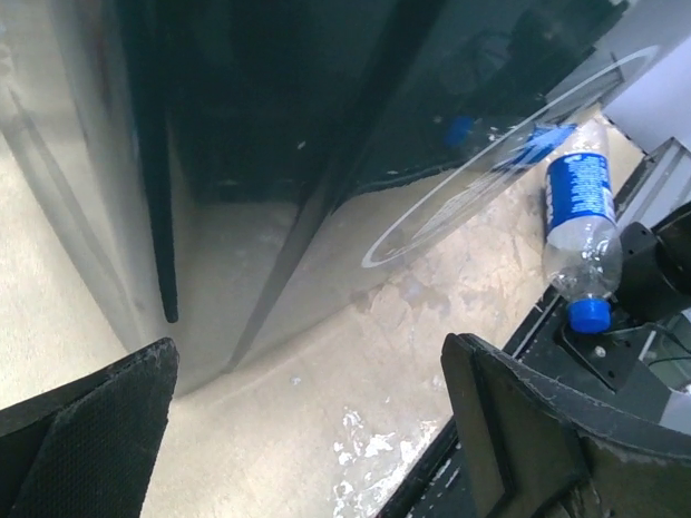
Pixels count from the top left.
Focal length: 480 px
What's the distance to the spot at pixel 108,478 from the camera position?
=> About 10 cm from the camera.
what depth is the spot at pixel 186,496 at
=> I'd say 27 cm.
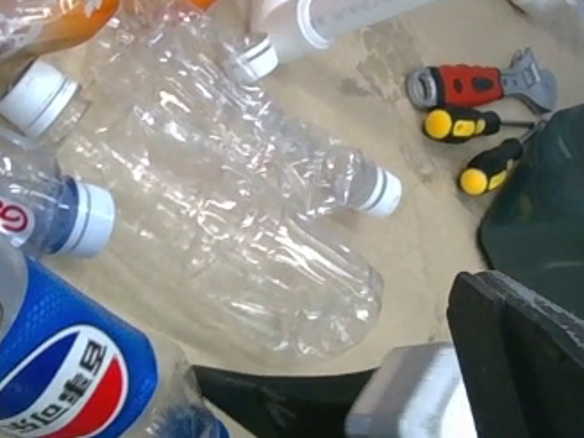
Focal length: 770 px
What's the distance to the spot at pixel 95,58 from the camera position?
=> About 37 cm from the camera.
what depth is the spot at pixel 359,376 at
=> I'd say 32 cm.
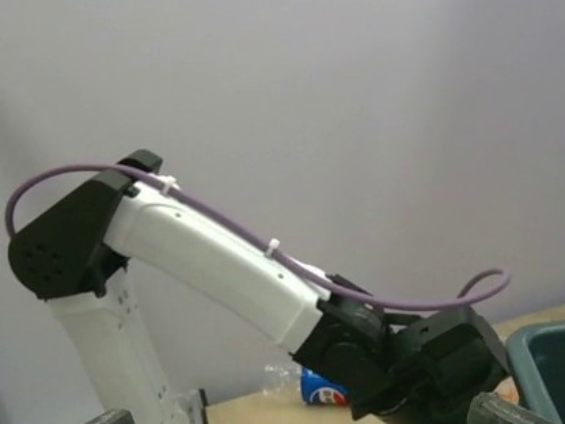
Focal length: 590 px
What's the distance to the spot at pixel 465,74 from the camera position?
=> About 85 cm from the camera.
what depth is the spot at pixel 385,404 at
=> I'd say 47 cm.
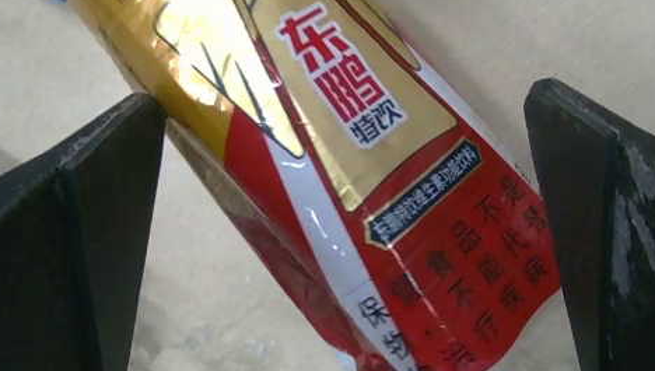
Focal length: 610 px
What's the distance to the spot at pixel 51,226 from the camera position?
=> About 9 cm from the camera.
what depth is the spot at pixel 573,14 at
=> I'd say 21 cm.
